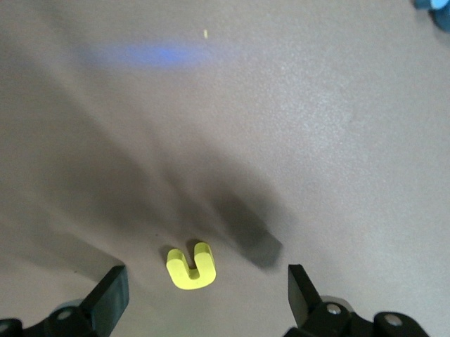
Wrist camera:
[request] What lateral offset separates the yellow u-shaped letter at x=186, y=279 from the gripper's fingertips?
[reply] left: 10 mm
